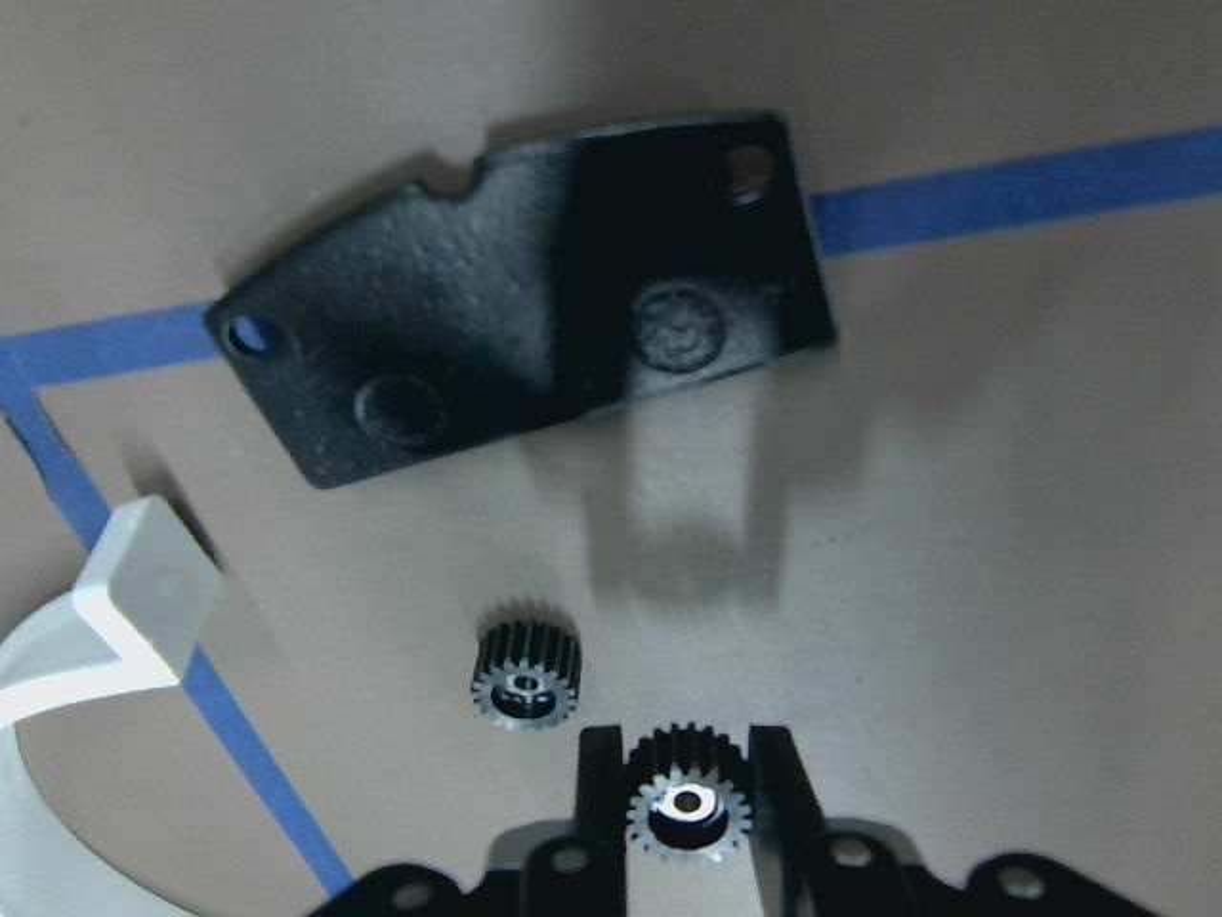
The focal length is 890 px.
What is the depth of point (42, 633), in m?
0.173
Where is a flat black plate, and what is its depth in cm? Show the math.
Location: (535, 297)
Opposite edges: (235, 370), (806, 208)
Apparent size = √((806 − 235)² + (370 − 208)²) = 594 px
Physical size ≈ 8.7 cm
Distance = focal length × physical size ÷ apparent size = 890 × 8.7 ÷ 594 = 13.0 cm
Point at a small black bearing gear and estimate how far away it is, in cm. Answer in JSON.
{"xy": [682, 803], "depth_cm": 12.9}
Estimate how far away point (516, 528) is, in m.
0.164
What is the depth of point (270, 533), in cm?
16.7
